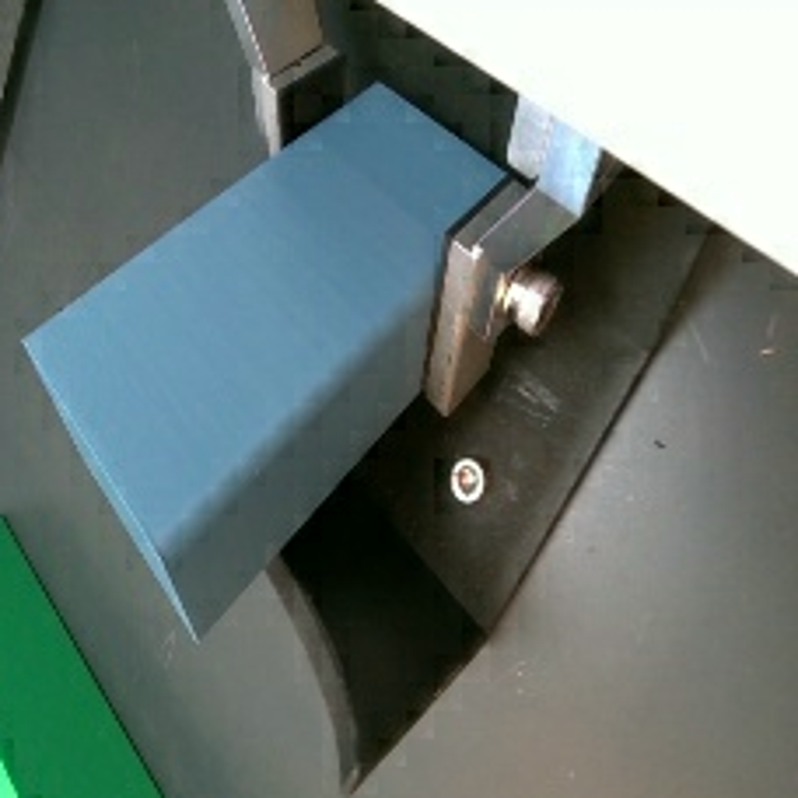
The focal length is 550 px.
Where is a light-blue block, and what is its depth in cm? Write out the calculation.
Location: (225, 379)
Opposite edges: (107, 490), (442, 243)
Size in the image = √((442 - 107)² + (490 - 243)²) = 416 px
True size ≈ 8.3 cm
Distance from the camera = focal length × true size / size in the image = 550 × 8.3 / 416 = 11.0 cm
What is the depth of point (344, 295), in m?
0.121
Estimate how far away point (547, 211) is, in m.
0.116
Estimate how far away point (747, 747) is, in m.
0.126
